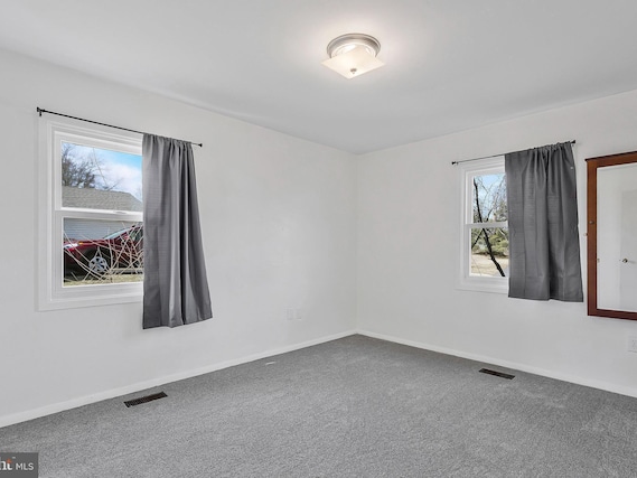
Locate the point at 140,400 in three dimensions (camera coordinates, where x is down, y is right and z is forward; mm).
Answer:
(1221, -1347, 2862)

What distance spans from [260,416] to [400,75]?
265 cm

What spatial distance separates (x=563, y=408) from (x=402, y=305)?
2.03m

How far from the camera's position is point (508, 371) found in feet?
11.7

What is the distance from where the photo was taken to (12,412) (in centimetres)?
248

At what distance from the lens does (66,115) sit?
2739mm

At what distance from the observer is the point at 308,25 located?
216 centimetres

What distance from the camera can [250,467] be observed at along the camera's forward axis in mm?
2024

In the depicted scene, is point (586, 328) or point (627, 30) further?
point (586, 328)

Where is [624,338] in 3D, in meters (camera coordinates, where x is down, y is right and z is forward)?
(0.81, 2.48, 3.06)

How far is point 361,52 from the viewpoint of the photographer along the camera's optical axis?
2.33m

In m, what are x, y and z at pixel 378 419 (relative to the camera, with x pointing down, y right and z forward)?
(1.23, 0.41, 2.58)

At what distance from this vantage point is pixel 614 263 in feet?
10.2

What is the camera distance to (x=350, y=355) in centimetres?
405

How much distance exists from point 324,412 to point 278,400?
15.9 inches

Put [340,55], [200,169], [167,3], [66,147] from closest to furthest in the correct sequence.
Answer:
[167,3] < [340,55] < [66,147] < [200,169]

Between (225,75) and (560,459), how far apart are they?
3.26m

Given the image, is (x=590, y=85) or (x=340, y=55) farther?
(x=590, y=85)

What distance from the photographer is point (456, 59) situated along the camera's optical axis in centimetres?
256

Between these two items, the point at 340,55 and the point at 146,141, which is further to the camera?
the point at 146,141

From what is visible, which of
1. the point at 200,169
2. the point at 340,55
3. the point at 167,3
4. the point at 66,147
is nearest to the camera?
the point at 167,3

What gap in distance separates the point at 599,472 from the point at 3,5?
4.01 metres

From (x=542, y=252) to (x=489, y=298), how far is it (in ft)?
2.36
